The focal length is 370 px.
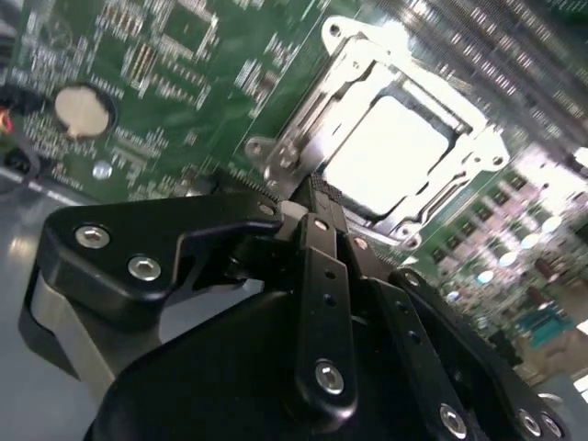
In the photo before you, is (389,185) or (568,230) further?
(568,230)

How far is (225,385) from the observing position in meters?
0.062

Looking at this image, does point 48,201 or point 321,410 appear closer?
point 321,410

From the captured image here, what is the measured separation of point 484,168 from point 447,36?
62mm

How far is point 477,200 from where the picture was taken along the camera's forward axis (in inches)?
7.02

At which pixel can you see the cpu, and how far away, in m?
(390, 152), 0.155 m

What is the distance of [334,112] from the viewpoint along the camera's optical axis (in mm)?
146

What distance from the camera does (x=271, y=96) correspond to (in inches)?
5.84

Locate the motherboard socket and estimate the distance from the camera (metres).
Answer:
(303, 129), 0.150 metres

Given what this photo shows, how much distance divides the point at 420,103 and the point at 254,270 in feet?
0.315

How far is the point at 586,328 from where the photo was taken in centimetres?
18.8

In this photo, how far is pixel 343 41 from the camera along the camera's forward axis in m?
0.137

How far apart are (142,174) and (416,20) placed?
13.0 centimetres

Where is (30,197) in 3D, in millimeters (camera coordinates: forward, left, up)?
(154, 112, 9)

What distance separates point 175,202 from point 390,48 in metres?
0.100

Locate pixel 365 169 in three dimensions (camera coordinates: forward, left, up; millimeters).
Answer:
(159, -32, 21)

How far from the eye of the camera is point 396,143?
0.501 feet

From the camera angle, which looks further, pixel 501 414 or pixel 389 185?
pixel 389 185

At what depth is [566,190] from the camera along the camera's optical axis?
0.177m
